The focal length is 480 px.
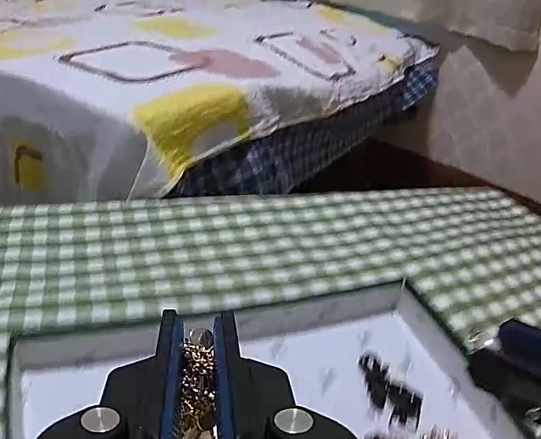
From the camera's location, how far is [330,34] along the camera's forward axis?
135.3 centimetres

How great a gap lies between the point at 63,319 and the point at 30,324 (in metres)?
0.028

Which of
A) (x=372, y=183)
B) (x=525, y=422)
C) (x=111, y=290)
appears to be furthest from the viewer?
(x=372, y=183)

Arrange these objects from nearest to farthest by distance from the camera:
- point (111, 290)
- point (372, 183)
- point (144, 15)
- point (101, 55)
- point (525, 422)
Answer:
point (525, 422)
point (111, 290)
point (101, 55)
point (144, 15)
point (372, 183)

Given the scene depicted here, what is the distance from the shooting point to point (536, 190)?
169.7 centimetres

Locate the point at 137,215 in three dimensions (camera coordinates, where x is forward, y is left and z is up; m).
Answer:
(0.542, 0.152, 0.004)

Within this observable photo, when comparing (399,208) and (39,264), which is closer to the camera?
(39,264)

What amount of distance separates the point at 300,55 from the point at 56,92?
2.103 ft

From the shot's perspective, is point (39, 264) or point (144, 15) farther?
point (144, 15)

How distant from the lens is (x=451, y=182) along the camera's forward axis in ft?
6.114

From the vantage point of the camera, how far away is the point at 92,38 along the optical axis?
0.883 m

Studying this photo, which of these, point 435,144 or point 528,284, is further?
point 435,144

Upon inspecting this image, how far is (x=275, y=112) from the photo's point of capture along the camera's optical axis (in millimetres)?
815

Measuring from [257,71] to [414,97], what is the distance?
33.50 inches

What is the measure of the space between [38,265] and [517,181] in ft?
5.824

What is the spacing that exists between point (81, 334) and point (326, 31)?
1.253 meters

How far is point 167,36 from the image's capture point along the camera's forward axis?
981mm

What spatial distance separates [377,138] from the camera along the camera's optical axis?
1.943 metres

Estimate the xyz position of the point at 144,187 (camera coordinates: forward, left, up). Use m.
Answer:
(0.574, 0.152, 0.039)

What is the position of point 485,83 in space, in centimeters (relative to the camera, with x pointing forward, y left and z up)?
(164.4, -82.1, 49.5)

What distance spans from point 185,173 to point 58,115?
0.652 ft

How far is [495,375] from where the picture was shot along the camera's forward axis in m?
0.171

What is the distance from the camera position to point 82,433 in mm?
66
